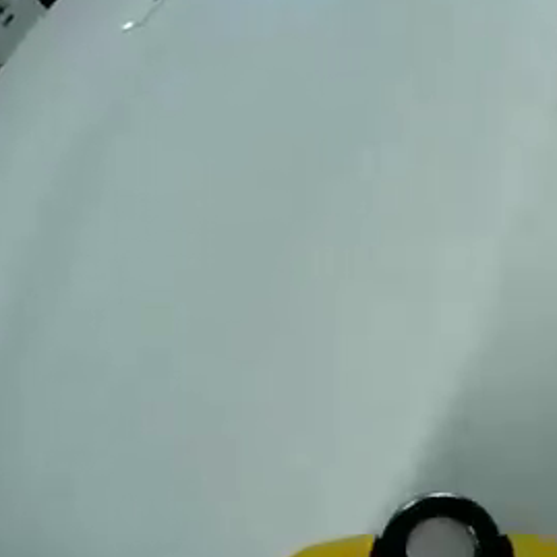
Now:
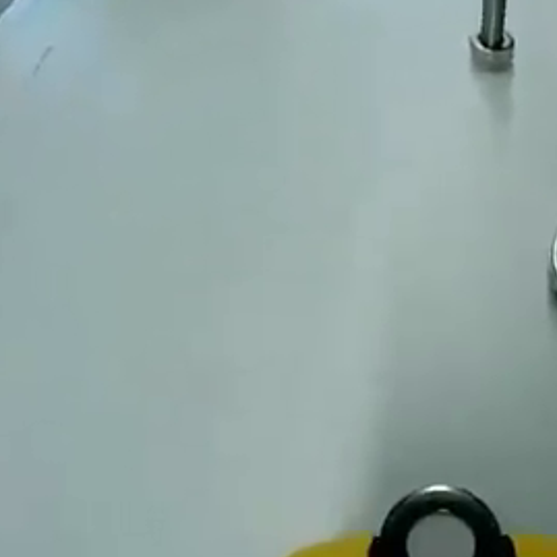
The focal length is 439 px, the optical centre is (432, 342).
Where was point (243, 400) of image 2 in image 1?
[502, 60]
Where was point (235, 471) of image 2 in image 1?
[482, 93]
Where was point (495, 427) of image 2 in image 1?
out of view
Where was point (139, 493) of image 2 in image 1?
[377, 99]
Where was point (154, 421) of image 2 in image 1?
[415, 60]
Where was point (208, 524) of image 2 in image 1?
[441, 121]
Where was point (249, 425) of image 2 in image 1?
[503, 72]
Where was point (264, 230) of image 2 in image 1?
out of view
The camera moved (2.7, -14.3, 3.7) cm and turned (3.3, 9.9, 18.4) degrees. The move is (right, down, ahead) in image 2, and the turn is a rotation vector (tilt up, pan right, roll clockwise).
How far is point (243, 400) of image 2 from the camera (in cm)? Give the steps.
In image 1: (502, 60)
Lens distortion: too large to triangulate
Estimated depth ≈ 14.4 cm
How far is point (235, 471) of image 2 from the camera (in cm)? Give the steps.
In image 1: (482, 93)
Lens distortion: too large to triangulate
Estimated depth ≈ 13.9 cm
